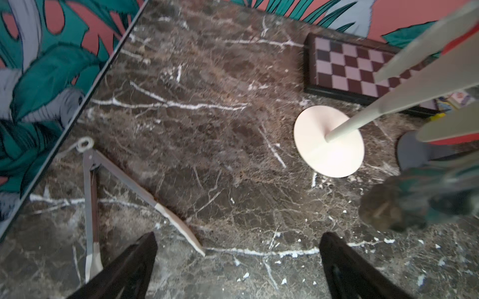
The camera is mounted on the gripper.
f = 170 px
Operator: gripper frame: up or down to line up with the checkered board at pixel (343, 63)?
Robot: up
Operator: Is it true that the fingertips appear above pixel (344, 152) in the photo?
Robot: no
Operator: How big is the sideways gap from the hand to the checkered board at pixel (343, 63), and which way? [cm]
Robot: right by 23.5 cm
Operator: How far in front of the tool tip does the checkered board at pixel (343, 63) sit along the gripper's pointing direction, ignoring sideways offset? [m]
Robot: 0.336 m
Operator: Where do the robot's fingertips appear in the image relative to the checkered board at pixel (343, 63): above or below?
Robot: below
